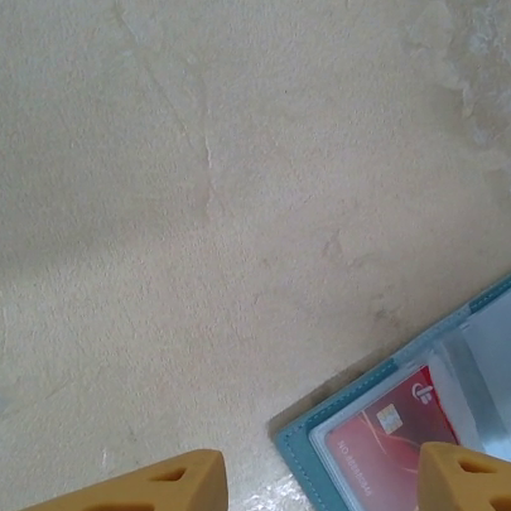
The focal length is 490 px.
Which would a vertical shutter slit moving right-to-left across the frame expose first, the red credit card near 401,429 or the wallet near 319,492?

The red credit card.

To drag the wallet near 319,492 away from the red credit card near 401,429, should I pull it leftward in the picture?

Yes.

